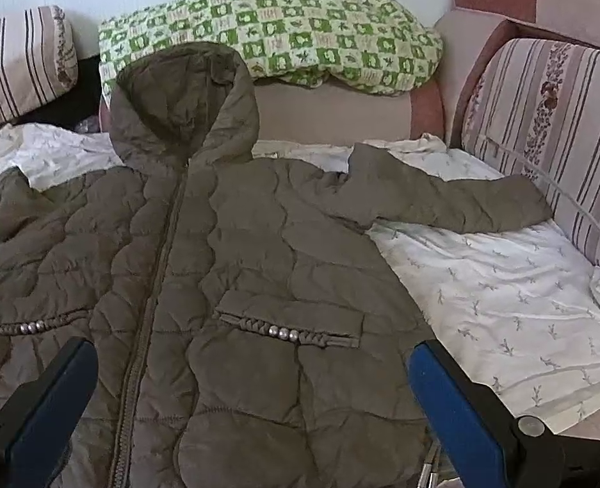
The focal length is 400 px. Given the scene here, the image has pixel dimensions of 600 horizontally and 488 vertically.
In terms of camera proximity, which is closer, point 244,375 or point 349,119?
point 244,375

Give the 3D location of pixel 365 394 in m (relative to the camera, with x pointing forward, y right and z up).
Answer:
(0.299, 0.055, -0.121)

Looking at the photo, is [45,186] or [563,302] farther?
[45,186]

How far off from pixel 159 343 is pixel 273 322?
10.8cm

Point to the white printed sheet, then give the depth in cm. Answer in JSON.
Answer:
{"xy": [517, 312], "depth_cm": 42.0}

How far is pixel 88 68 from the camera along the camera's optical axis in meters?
0.82

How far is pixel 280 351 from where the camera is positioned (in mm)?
336

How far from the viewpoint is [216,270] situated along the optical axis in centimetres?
43.5

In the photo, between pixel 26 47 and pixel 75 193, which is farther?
pixel 26 47

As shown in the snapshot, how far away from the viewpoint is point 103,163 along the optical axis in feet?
2.43

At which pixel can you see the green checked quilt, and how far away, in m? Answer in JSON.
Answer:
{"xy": [280, 33], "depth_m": 0.698}

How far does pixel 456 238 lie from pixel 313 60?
0.42m

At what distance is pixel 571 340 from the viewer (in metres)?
0.37

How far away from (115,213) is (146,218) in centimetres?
5.1

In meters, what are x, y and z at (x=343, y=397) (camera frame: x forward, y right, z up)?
(0.298, 0.037, -0.122)

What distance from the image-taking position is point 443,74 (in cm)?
89.5

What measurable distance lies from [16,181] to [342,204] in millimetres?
522

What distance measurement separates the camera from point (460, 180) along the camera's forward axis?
68.6cm

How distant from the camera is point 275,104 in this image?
812mm
